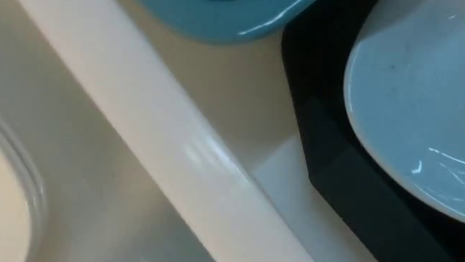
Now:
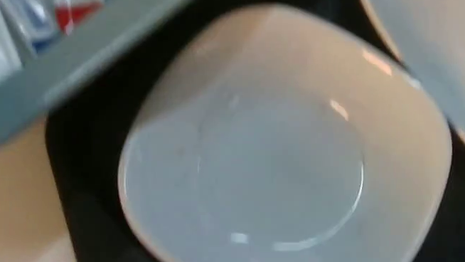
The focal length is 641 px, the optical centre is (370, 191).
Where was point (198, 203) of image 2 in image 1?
[404, 115]
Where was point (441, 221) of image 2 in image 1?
out of view
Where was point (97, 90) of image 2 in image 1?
[326, 8]
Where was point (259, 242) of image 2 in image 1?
[455, 156]
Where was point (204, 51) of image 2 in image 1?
out of view
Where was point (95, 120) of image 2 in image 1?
[322, 35]
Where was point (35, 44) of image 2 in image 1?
out of view
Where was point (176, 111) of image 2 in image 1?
[392, 29]
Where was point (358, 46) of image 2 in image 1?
out of view
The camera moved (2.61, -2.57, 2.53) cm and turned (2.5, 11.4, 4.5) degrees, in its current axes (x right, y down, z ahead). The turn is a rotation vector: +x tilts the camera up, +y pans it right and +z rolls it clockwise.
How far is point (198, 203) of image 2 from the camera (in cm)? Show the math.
In image 1: (404, 115)
Lens distortion: small
Corrected for the turn = (404, 115) rotated by (-2.5, -11.4, -4.5) degrees = (271, 145)
Parallax in x = 271 - 198 = 73 px
Pixels from centre = 271 - 370 = -99 px
Depth = (focal length × move right - pixels from centre × move ahead) / parallax = (641 × 2.61 - (-99) × 2.53) / 73 = (1673.01 - (-250.47)) / 73 = 1923.48 / 73 = 26.3 cm
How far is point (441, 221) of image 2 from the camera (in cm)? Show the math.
In image 1: out of view, so can't triangulate
Depth by eye ≈ 30.0 cm
